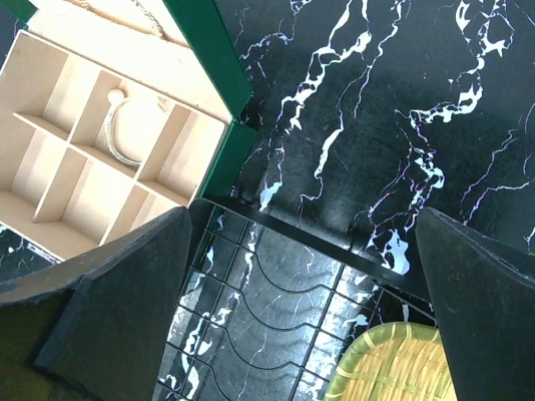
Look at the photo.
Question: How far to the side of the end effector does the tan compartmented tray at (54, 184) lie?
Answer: 23.7 centimetres left

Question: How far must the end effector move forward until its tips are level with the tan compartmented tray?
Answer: roughly 14.3 centimetres

